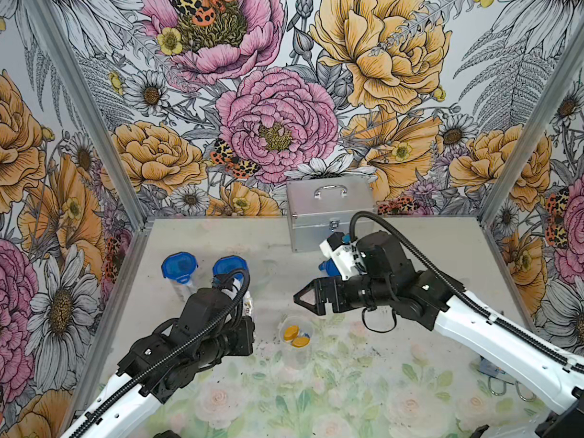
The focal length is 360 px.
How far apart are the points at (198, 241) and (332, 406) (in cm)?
65.5
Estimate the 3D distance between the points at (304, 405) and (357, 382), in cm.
14.0
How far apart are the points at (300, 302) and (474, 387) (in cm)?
51.5
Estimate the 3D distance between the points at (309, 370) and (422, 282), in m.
0.46
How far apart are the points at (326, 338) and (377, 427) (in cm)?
24.1
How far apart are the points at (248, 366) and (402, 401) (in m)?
0.38
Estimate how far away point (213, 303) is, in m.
0.54
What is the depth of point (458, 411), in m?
0.84
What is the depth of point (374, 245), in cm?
56.9
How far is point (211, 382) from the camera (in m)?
0.88
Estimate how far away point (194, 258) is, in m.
0.95
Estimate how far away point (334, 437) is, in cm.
80.7
